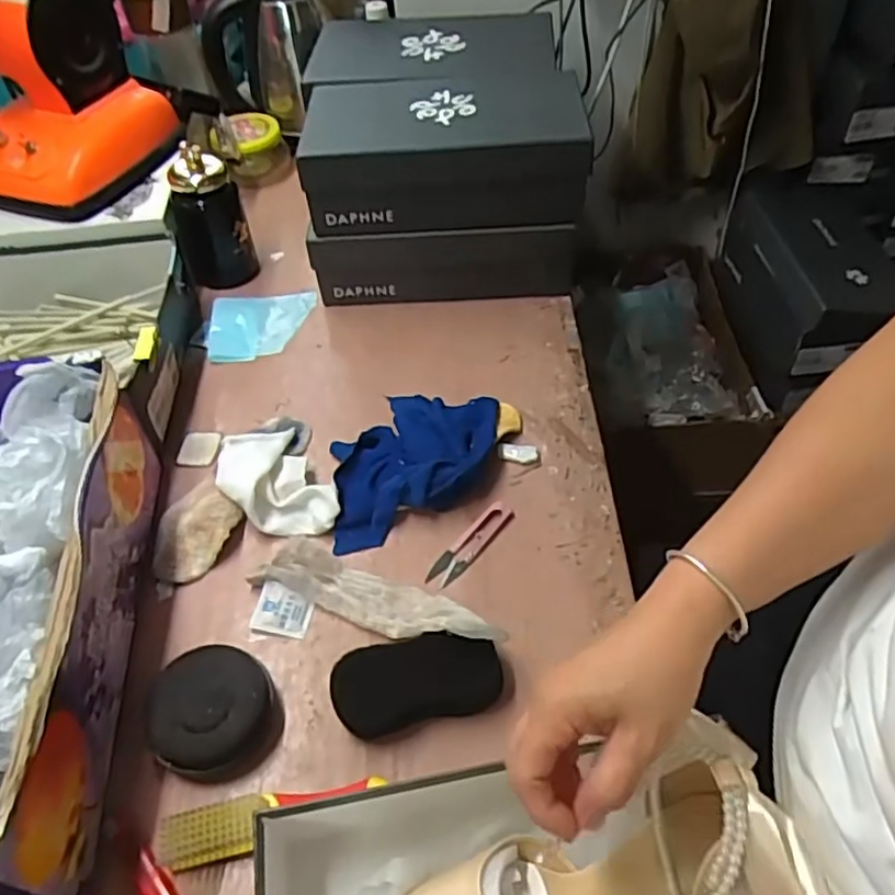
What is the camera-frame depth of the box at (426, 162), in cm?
79.7
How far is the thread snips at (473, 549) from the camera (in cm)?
65.1
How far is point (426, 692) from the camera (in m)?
0.535
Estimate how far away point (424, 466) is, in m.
0.680
